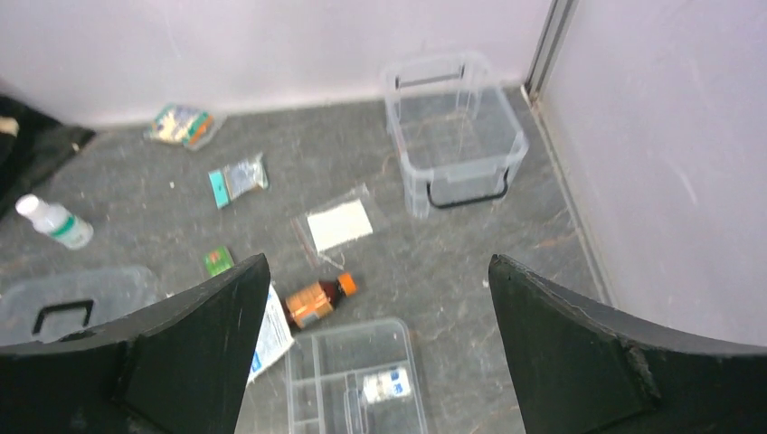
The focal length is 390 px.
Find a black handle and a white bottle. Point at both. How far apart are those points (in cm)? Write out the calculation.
Black handle: at (494, 196), depth ≈ 53.0 cm
White bottle: at (57, 223), depth ≈ 56.4 cm
Difference across the image ≈ 62.6 cm
Depth difference = 56.4 − 53.0 = 3.4 cm
Total distance = √(difference across the image² + depth difference²) = √(62.6² + 3.4²) = 62.7 cm
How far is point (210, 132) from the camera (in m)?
0.71
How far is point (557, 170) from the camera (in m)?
0.62
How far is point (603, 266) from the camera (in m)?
0.55
